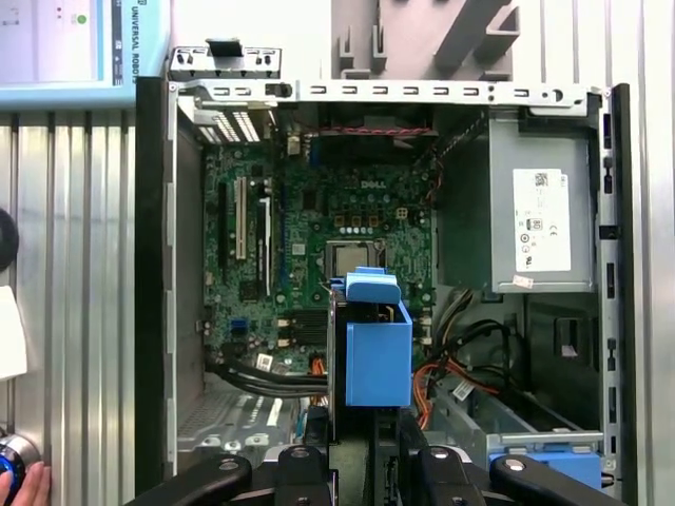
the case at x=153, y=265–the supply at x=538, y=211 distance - 0.284 metres
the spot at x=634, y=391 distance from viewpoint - 0.301 metres
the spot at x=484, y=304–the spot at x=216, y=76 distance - 0.352 metres
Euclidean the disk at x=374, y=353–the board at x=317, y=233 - 0.335 metres
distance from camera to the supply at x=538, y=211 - 0.315 metres
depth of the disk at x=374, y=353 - 0.121 metres
